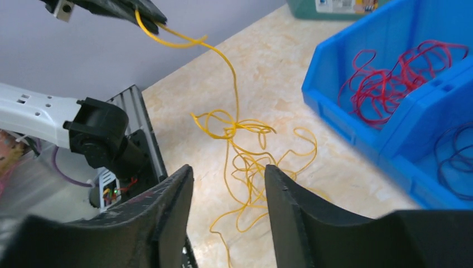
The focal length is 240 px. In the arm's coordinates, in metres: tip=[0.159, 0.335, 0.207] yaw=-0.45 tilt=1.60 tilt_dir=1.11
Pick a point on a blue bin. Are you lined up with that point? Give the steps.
Blue bin: at (409, 22)
Spot straight below the gripper: (285, 257)
Gap right in the picture ≈ 0.245 m
Gap up in the picture ≈ 0.285 m
Picture right, in the arm's axes = (cos(yaw), sin(yaw)) = (cos(-0.45), sin(-0.45)) = (0.900, -0.435)
Picture up, in the arm's axes = (-sin(yaw), cos(yaw)) = (0.435, 0.900)
Move = gap right × picture right + gap up × picture up = 0.245 × (0.900, -0.435) + 0.285 × (0.435, 0.900) = (0.344, 0.150) m
Goal = tip + move = (0.159, 0.335) + (0.344, 0.150) = (0.503, 0.485) m
Length of the move = √(0.344² + 0.150²) = 0.375 m
Lined up (within 0.02 m)? 0.375 ≥ 0.02, so no
